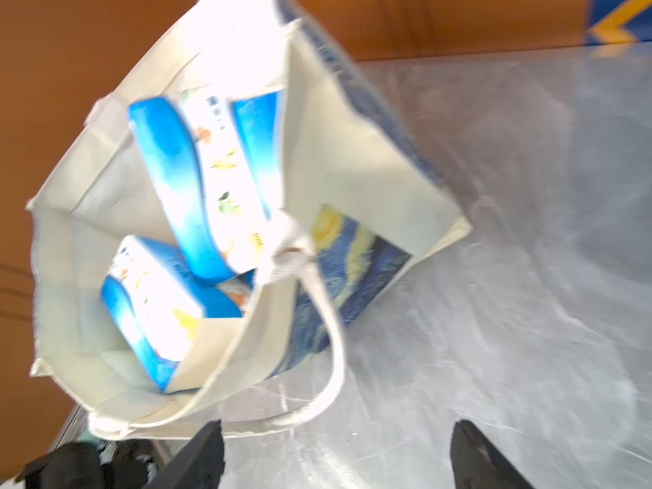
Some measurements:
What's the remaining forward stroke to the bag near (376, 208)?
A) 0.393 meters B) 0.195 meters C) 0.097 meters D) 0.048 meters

B)

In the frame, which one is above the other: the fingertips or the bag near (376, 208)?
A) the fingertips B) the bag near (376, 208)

B)

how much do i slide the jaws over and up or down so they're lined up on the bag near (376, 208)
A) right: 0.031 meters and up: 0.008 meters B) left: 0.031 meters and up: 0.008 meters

A)

